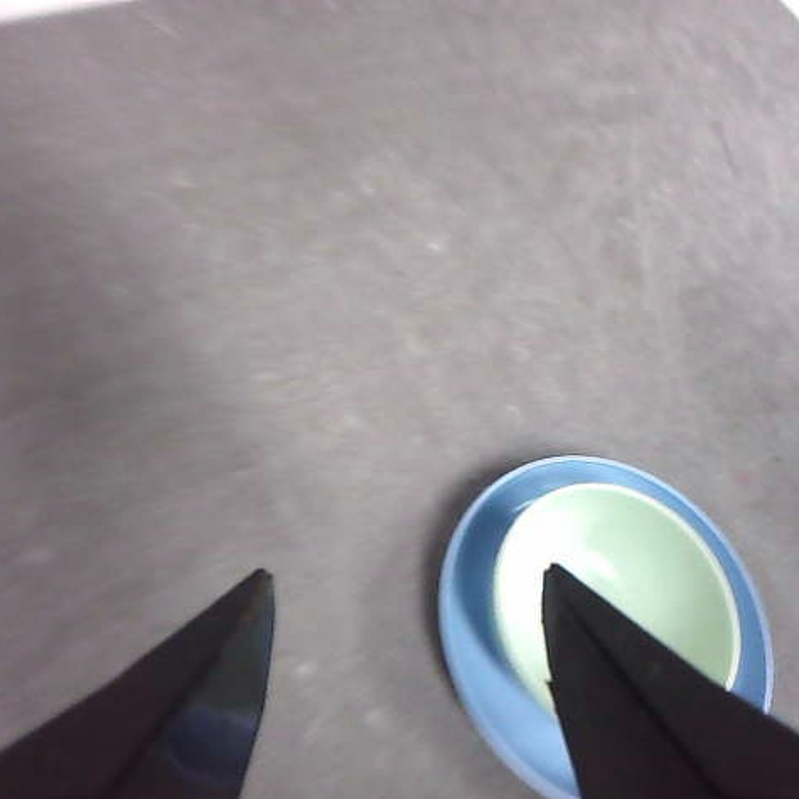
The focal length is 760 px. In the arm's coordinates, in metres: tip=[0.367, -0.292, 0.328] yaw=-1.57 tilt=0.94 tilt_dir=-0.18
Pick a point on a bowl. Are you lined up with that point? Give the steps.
Bowl: pixel (545, 506)
Going straight down, the gripper lands at: (270, 790)
Offset right in the picture ~ 0.132 m
Offset up in the picture ~ 0.135 m
Picture right, in the arm's axes = (cos(yaw), sin(yaw)) = (cos(-1.57), sin(-1.57)) = (0.001, -1.000)
Picture up, in the arm's axes = (-sin(yaw), cos(yaw)) = (1.000, 0.001)
Move = offset right * picture right + offset up * picture up = 0.132 * (0.001, -1.000) + 0.135 * (1.000, 0.001) = (0.135, -0.132) m
Target = tip + move = (0.367, -0.292) + (0.135, -0.132) = (0.502, -0.424) m
Distance to move = sqrt(0.135**2 + (-0.132)**2) = 0.189 m
Lined up (within 0.02 m)? 0.189 >= 0.02, so no
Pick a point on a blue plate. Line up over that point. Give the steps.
Blue plate: pixel (523, 734)
Going straight down, the gripper lands at: (270, 790)
Offset right in the picture ~ 0.131 m
Offset up in the picture ~ 0.029 m
Picture right, in the arm's axes = (cos(yaw), sin(yaw)) = (cos(-1.57), sin(-1.57)) = (0.001, -1.000)
Picture up, in the arm's axes = (-sin(yaw), cos(yaw)) = (1.000, 0.001)
Move = offset right * picture right + offset up * picture up = 0.131 * (0.001, -1.000) + 0.029 * (1.000, 0.001) = (0.029, -0.131) m
Target = tip + move = (0.367, -0.292) + (0.029, -0.131) = (0.396, -0.423) m
Distance to move = sqrt(0.029**2 + (-0.131)**2) = 0.134 m
Lined up to begin with (within 0.02 m)? 0.134 >= 0.02, so no
